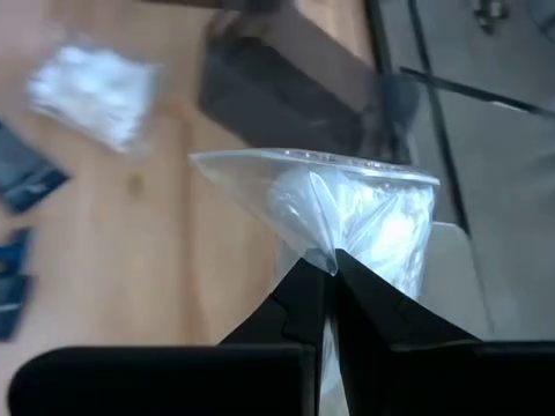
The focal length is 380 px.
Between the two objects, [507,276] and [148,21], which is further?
[507,276]

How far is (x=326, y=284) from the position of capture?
8.6 centimetres

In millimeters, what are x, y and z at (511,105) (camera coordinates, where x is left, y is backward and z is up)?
(-1389, -2145, 607)

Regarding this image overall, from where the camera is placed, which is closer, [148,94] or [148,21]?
[148,94]

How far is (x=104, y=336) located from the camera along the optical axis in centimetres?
27.5

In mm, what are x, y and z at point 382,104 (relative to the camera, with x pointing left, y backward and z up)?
(-117, -412, 115)

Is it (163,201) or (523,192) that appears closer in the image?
(163,201)

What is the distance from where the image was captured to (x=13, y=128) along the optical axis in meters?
0.29

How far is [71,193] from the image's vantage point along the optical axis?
0.30m

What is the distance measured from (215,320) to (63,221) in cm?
13.9

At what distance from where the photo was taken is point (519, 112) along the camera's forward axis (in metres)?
2.15

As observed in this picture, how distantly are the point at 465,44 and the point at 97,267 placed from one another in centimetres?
246.5

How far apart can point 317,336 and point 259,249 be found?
0.928ft

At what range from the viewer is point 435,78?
76.19 inches

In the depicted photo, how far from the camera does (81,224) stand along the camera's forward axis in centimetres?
29.2

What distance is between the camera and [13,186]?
0.903 ft

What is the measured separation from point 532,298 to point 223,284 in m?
1.88

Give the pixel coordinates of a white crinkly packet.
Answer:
(350, 225)
